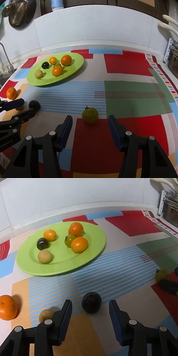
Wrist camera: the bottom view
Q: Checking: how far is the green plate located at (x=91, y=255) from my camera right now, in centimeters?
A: 18.7 cm
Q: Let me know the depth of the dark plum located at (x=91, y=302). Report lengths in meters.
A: 0.120 m
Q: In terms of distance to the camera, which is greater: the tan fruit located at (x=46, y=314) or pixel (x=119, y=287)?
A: pixel (x=119, y=287)
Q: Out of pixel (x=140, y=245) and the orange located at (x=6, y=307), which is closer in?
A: the orange located at (x=6, y=307)
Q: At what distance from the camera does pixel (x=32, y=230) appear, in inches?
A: 12.2 in
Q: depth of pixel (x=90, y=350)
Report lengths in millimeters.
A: 95 mm
